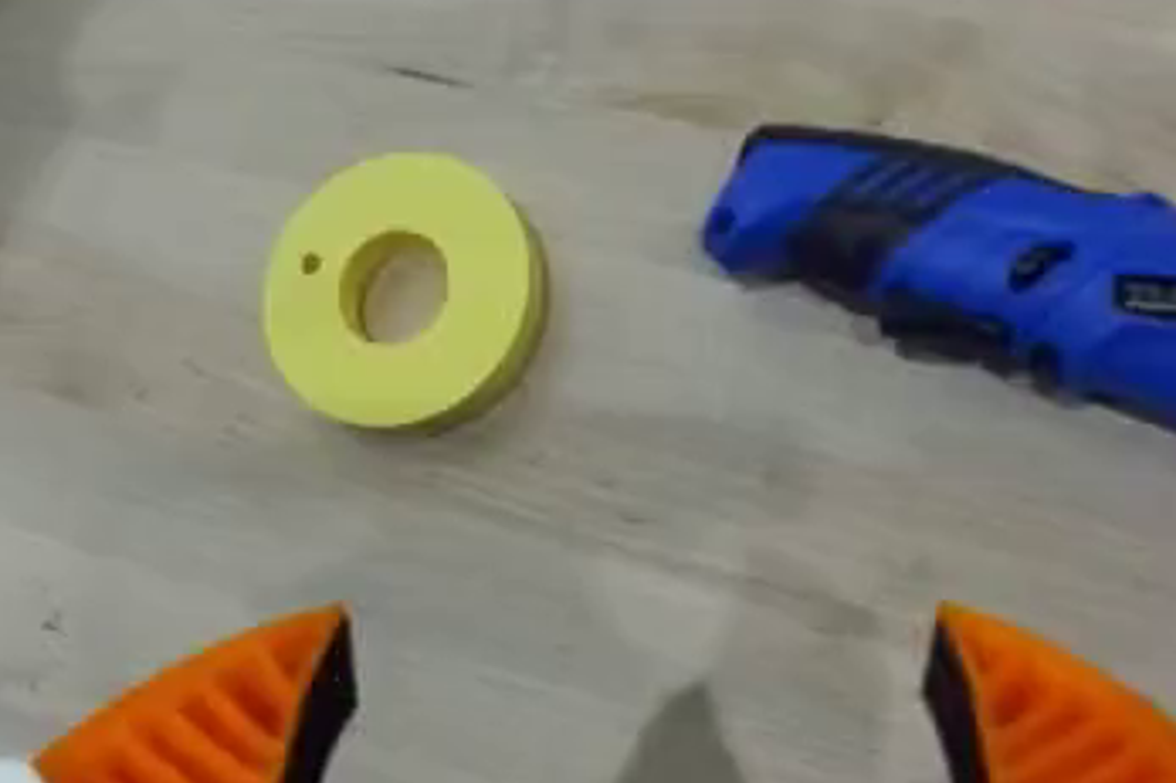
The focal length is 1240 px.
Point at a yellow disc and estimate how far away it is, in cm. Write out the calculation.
Location: (384, 384)
Edge pixels: (404, 154), (404, 425)
Size in pixels = 425 - 154 = 271 px
True size ≈ 8.7 cm
Depth = focal length · true size / size in pixels = 1240 · 8.7 / 271 = 39.8 cm
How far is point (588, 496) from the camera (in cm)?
37.6
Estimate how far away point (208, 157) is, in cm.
42.6
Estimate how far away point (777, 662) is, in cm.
35.5
